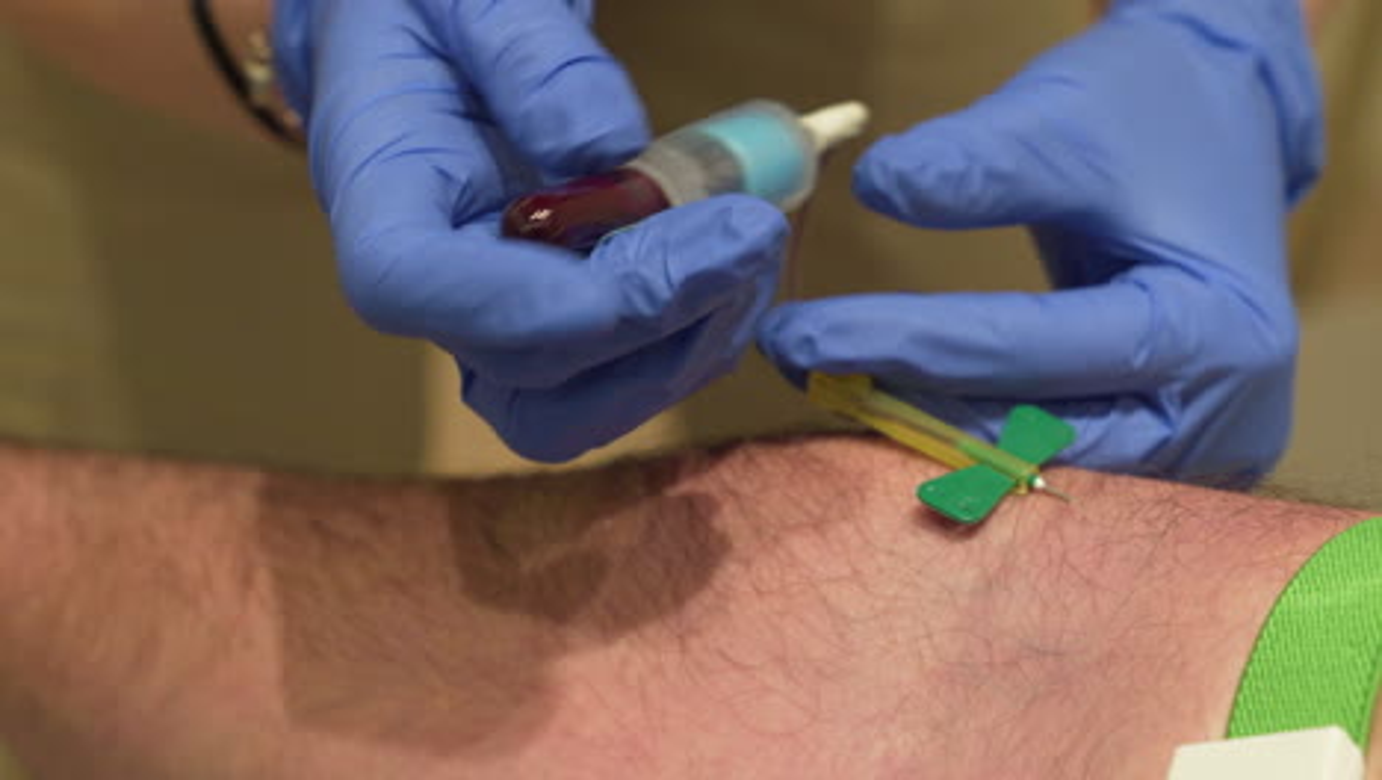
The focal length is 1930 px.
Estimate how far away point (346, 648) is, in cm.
37.9
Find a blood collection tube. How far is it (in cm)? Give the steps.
Position in the image: (692, 172)
Edge pixels: (503, 228), (866, 119)
Apparent size = √((866 − 503)² + (228 − 119)²) = 379 px
True size ≈ 7.0 cm
Depth = focal length × true size / apparent size = 1930 × 7.0 / 379 = 35.6 cm
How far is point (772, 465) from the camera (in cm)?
38.0
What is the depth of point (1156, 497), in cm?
35.0
